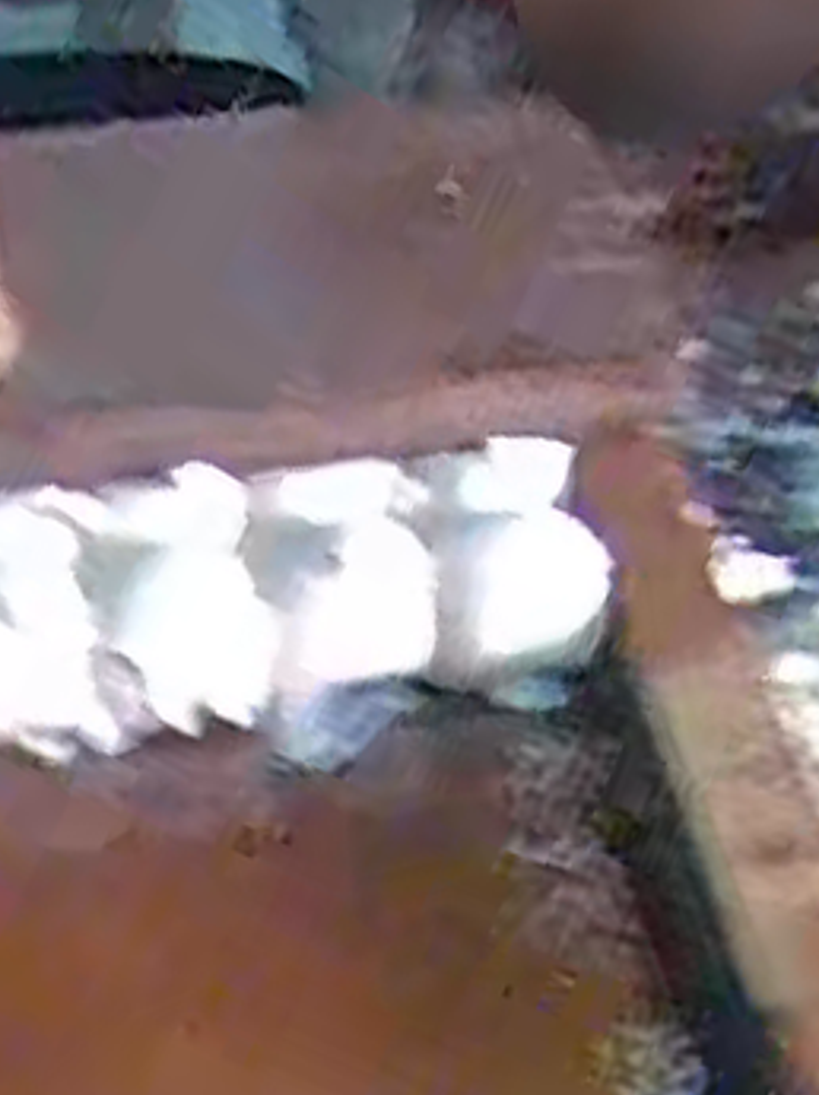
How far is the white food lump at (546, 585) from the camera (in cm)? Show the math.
Edge pixels: (547, 510), (548, 660)
Physical size ~ 5.0 cm
Apparent size = sqrt((548 - 547)**2 + (660 - 510)**2) = 150 px
Focal length ~ 2040 px
Depth = focal length * physical size / apparent size = 2040 * 5.0 / 150 = 68.0 cm
